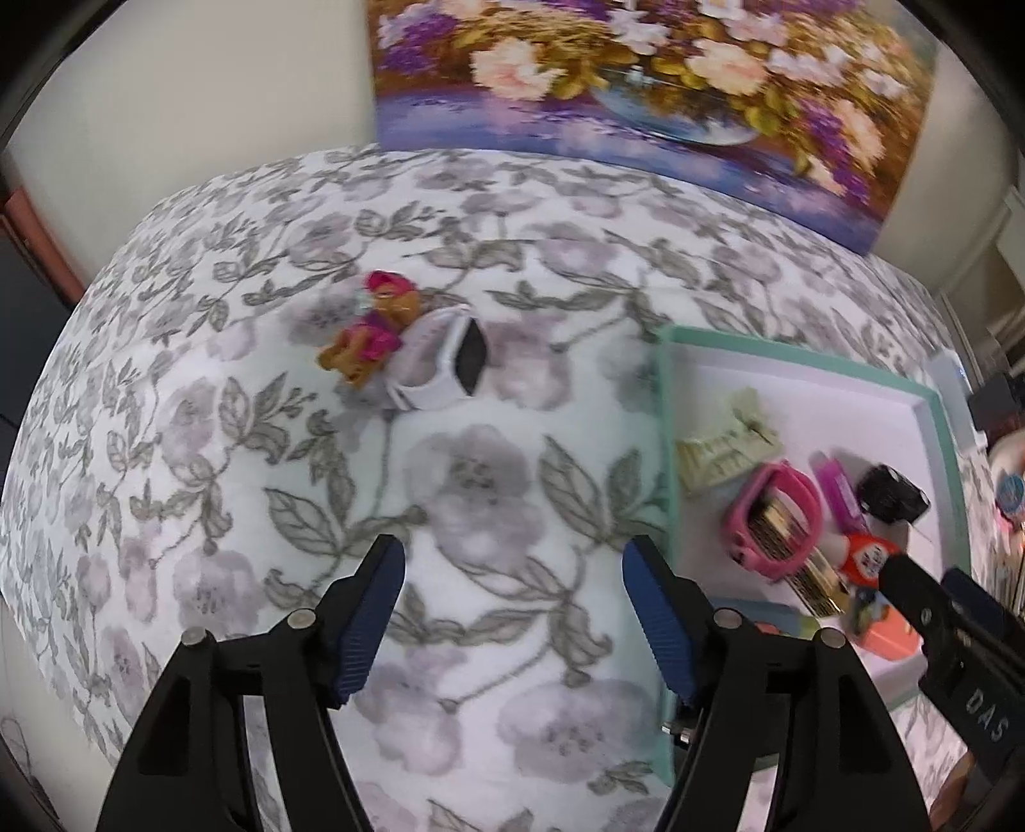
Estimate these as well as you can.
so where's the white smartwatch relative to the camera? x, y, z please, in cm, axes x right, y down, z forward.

(-4.0, -3.8, 20.5)

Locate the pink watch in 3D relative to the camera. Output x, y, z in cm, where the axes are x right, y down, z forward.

(12.0, 5.6, 14.2)

